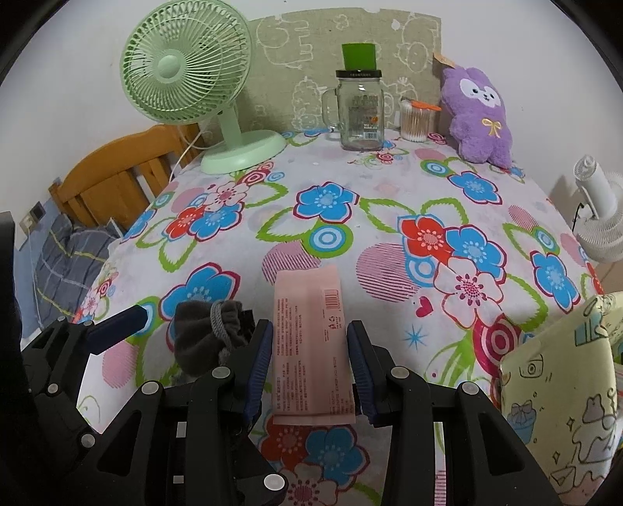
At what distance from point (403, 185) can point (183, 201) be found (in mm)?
322

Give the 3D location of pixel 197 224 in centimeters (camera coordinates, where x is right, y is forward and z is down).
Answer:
(-14.3, 28.0, -5.4)

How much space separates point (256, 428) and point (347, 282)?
0.13 meters

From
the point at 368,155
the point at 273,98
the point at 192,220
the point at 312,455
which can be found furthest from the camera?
the point at 273,98

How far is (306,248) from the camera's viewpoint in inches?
8.84

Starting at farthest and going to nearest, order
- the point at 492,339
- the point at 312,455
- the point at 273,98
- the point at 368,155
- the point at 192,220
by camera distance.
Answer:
the point at 273,98 > the point at 368,155 > the point at 192,220 > the point at 492,339 > the point at 312,455

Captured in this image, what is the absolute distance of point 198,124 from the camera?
0.46 m

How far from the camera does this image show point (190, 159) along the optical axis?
19.39 inches

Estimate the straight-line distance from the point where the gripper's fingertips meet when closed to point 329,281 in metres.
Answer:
0.03

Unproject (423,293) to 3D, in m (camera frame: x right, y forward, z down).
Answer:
(0.091, 0.175, 0.021)

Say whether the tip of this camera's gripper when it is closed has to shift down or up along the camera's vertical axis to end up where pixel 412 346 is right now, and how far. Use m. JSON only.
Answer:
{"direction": "down", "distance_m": 0.019}

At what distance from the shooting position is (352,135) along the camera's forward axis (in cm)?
33.6

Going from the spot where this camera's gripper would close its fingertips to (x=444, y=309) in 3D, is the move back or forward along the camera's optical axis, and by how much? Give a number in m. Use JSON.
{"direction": "forward", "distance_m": 0.034}

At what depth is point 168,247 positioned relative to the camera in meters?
0.26

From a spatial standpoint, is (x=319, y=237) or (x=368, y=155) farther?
(x=368, y=155)

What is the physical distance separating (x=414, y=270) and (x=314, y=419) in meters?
0.15

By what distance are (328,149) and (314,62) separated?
206 millimetres

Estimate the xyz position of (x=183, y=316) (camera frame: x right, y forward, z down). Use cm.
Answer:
(-8.8, 14.8, 3.4)

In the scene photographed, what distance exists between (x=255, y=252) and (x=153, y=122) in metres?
0.55

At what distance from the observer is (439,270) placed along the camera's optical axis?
18.6 cm

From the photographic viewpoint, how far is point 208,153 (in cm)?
41.0

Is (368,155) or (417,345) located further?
(368,155)

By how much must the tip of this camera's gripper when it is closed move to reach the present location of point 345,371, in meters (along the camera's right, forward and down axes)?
(0.016, -0.026, 0.012)

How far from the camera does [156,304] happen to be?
203mm

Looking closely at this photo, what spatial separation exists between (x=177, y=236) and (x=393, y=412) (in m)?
0.30

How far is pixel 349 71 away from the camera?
26.1 cm

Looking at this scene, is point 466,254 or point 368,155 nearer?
point 466,254
